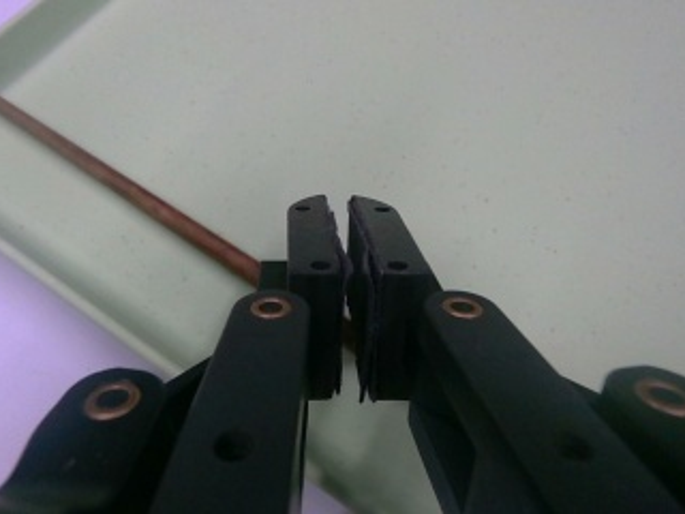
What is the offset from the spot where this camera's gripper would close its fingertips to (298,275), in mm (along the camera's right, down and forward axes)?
(-4, 8, -26)

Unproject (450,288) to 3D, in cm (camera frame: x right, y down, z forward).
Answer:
(2.7, 0.8, 12.1)

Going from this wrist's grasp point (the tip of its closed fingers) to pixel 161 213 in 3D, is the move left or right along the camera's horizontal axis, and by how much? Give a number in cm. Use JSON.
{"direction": "left", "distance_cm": 4.6}

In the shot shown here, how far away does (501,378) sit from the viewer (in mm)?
62

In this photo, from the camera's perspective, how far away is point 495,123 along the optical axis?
0.14 metres

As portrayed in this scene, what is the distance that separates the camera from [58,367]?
11.2 centimetres

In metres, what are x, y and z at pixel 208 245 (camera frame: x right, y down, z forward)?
(-0.035, -0.003, 0.120)

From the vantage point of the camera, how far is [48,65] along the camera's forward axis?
0.497ft

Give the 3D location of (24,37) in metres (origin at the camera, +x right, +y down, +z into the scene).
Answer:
(-0.106, -0.074, 0.147)

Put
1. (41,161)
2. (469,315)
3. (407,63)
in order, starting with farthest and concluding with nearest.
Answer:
1. (407,63)
2. (41,161)
3. (469,315)

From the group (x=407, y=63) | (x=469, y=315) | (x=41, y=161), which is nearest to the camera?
(x=469, y=315)

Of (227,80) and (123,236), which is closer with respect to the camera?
(123,236)

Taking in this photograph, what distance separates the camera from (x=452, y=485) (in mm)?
69

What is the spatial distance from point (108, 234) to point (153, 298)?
25mm

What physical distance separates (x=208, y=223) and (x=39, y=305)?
1.97 inches

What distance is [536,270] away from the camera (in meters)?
0.12

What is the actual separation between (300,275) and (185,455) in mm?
38

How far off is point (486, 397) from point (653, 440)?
0.76 inches

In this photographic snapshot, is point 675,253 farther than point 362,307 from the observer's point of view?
Yes

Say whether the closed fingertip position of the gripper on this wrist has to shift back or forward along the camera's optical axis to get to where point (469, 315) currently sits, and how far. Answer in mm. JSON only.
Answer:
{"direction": "back", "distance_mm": 32}

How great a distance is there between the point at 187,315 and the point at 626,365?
0.351ft

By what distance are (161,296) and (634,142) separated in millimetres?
143

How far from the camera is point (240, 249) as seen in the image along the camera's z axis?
12.1 centimetres

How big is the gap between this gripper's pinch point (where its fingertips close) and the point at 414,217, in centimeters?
3.3

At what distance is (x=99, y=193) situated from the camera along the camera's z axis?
0.13 m

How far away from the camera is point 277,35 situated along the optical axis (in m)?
0.16
